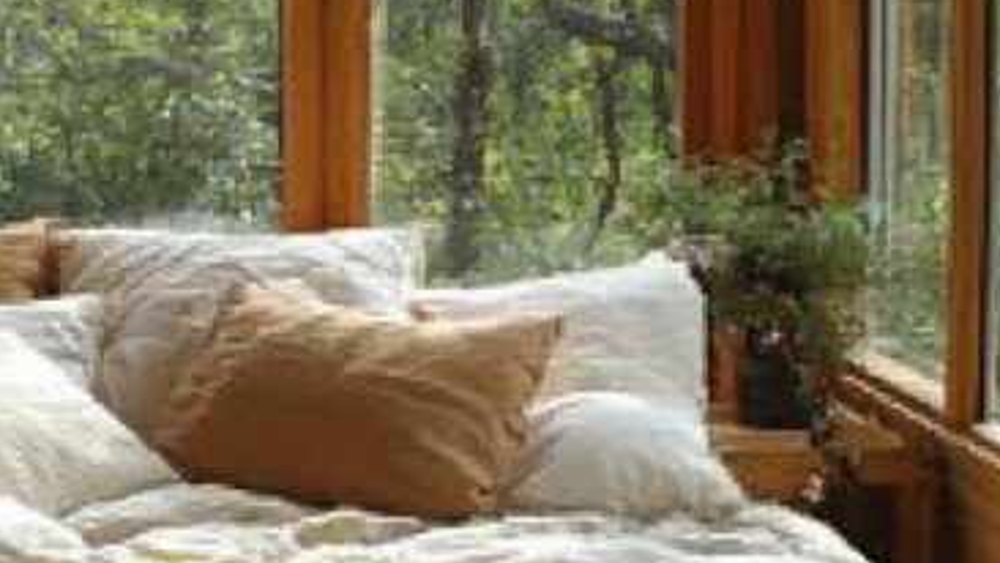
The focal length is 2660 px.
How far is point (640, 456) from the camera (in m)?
4.105
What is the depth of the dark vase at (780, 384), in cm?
478.5
